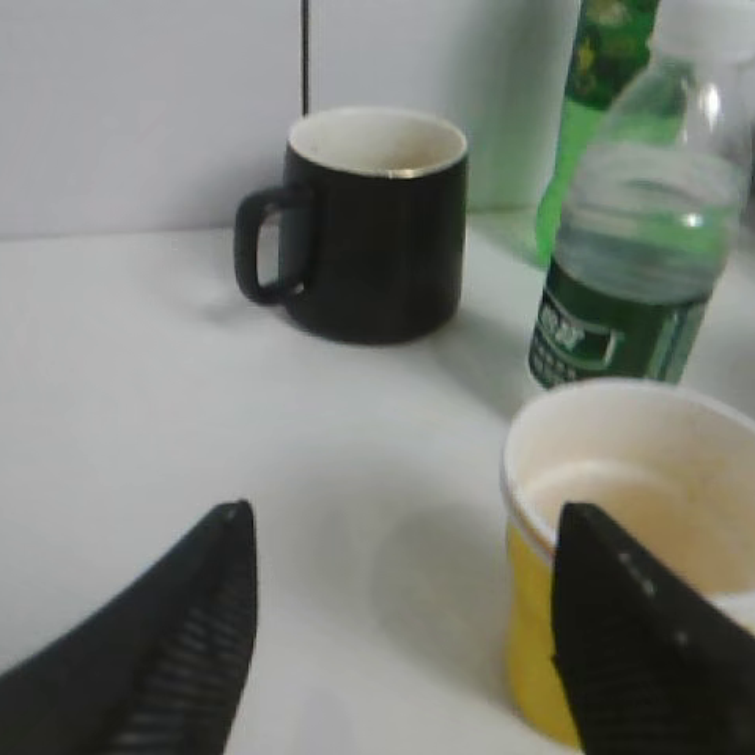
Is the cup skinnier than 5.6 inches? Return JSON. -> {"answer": true}
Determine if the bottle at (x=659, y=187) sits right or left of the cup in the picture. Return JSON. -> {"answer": "right"}
